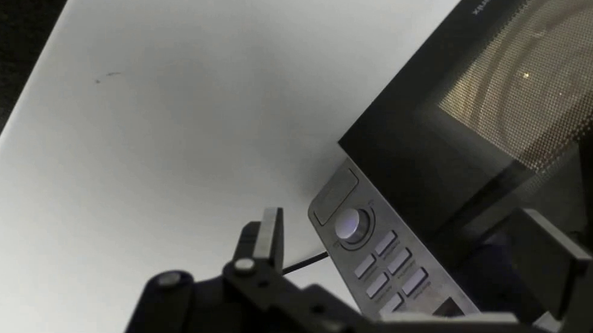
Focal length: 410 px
Prompt: What is the distance between the control panel at column 391, row 224 and pixel column 128, row 175, measured point to point? Use a full sentence.
Response: The estimated distance from pixel column 128, row 175 to the control panel at column 391, row 224 is 0.232 metres.

Prompt: When you look at this picture and think about how far things are from the camera, which would you say is nearer, the control panel at column 391, row 224 or pixel column 523, row 183? Use a full sentence.
Response: From the camera's viewpoint, the closer of the control panel at column 391, row 224 and pixel column 523, row 183 is pixel column 523, row 183.

Prompt: Which one is more distant from the lens: pixel column 128, row 175 or pixel column 125, row 292? Use a full sentence.
Response: For pixel column 128, row 175 versus pixel column 125, row 292, the deeper object is pixel column 125, row 292.

Prompt: which one closer to camera, the round knob at column 350, row 225 or pixel column 320, row 197? Use a full sentence.
Response: The nearer to the camera, of the round knob at column 350, row 225 and pixel column 320, row 197, is the round knob at column 350, row 225.

Prompt: Do you think pixel column 572, row 226 or pixel column 238, row 18 is closer to the camera? Use a full sentence.
Response: Of pixel column 572, row 226 and pixel column 238, row 18, the lower depth value goes to pixel column 572, row 226.

Prompt: Depth estimate for pixel column 244, row 75, please. Use a full sentence.
Response: In camera coordinates, pixel column 244, row 75 has a depth of 0.356 metres.

